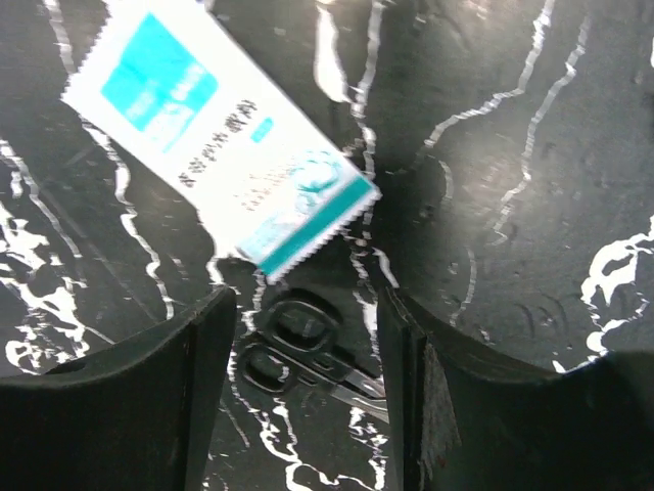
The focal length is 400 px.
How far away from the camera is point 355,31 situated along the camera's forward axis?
0.404 feet

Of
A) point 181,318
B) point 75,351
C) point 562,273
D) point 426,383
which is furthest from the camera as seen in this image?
point 75,351

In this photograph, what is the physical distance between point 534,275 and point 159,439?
5.39 inches

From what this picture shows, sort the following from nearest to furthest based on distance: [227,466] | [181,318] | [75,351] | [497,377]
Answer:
1. [497,377]
2. [181,318]
3. [75,351]
4. [227,466]

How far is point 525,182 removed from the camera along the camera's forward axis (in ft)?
0.449

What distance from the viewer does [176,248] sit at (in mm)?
170

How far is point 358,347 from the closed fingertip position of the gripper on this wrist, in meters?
0.047

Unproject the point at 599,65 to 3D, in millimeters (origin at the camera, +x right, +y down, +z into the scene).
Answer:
(81, -54, 118)

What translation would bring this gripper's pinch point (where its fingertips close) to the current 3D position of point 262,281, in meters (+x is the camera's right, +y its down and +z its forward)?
(-0.020, -0.003, 0.023)

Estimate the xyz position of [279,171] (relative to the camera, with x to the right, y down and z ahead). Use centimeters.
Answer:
(-1.7, -2.8, 14.5)

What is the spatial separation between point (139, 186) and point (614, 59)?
0.550 ft

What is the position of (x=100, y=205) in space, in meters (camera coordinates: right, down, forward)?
(-0.095, -0.018, 0.166)

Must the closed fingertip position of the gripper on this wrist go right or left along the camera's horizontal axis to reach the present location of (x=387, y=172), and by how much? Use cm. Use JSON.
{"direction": "right", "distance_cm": 2.9}

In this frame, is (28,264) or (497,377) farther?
(28,264)

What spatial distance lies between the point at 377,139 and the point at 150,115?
0.264 ft

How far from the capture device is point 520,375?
0.216ft

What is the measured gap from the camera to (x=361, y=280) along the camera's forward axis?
0.164 m

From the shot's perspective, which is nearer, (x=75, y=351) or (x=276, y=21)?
(x=276, y=21)

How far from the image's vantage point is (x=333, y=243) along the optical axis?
15.9 cm

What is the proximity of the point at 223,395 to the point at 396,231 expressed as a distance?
0.424 feet

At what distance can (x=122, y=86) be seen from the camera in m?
0.139

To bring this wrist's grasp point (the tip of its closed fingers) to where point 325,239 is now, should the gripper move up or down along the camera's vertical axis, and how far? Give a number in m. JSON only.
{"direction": "up", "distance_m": 0.020}

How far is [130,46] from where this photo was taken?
0.133m

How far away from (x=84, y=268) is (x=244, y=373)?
8.9cm

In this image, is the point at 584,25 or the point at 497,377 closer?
the point at 497,377

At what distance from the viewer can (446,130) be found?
0.436 ft

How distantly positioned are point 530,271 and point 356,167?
0.077m
